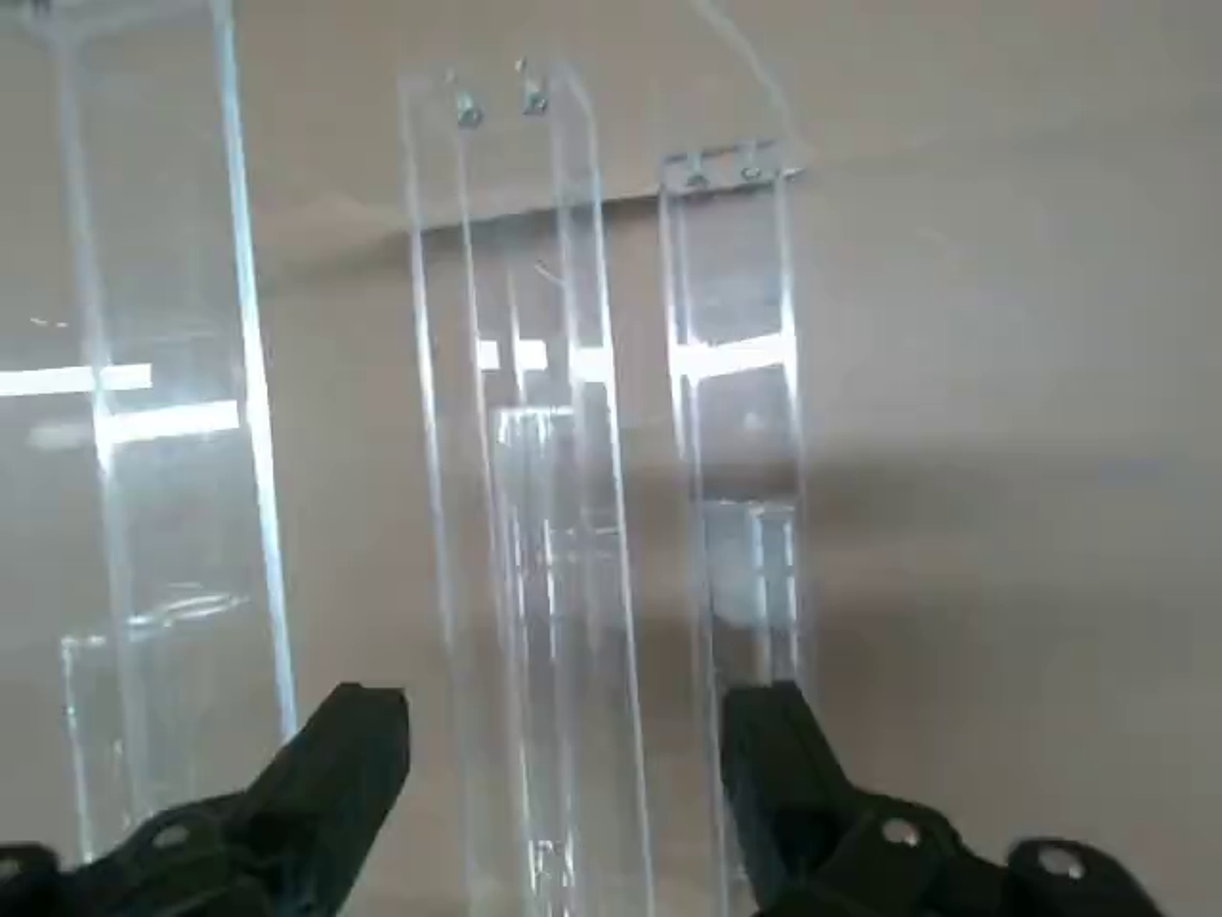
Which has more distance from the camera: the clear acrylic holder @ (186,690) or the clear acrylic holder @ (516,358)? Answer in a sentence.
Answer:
I'd go with the clear acrylic holder @ (186,690).
